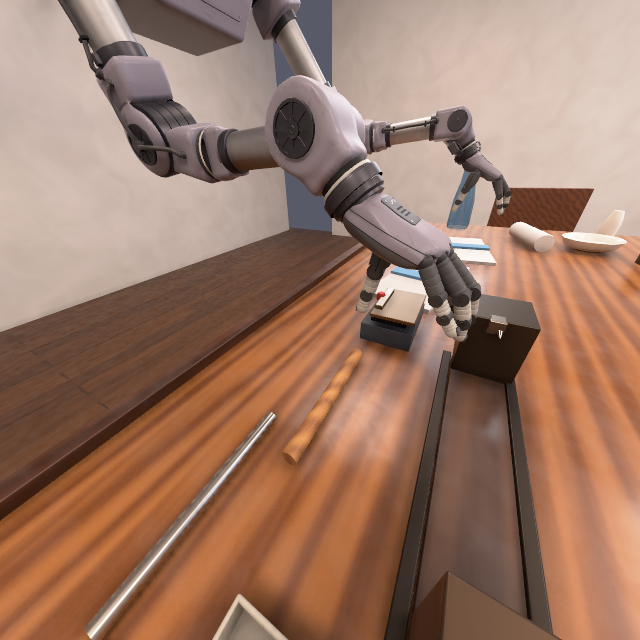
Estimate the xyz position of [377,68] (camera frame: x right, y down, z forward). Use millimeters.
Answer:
(781, -3418, 3349)

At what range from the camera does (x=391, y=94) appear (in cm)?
340.6

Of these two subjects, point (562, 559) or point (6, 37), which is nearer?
point (562, 559)

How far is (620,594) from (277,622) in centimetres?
28.3

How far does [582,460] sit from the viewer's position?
11.63 inches

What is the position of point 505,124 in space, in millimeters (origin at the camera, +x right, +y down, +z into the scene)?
(2275, -2397, 3022)

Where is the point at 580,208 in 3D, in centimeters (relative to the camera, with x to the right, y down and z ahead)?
(175.0, -74.9, 165.6)

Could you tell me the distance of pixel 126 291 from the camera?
2785 millimetres

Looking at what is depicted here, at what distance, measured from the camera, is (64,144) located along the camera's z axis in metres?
2.193

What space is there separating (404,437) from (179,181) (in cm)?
387.0

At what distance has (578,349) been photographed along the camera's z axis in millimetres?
468

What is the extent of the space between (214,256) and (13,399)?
2.763m

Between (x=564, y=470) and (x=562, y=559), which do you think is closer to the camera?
(x=562, y=559)

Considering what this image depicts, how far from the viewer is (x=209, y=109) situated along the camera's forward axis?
3228mm

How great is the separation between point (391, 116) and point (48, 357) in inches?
185.38

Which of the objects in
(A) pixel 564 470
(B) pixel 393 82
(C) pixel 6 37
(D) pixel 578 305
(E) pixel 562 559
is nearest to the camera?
(E) pixel 562 559

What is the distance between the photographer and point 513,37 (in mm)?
2689

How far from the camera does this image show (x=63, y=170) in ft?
7.299

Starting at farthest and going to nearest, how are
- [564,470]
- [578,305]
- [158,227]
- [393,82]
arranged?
1. [393,82]
2. [158,227]
3. [578,305]
4. [564,470]

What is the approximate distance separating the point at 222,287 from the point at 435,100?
3646mm

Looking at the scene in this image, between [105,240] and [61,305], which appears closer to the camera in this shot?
[61,305]

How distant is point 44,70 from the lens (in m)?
2.002

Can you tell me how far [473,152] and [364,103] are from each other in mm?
4013
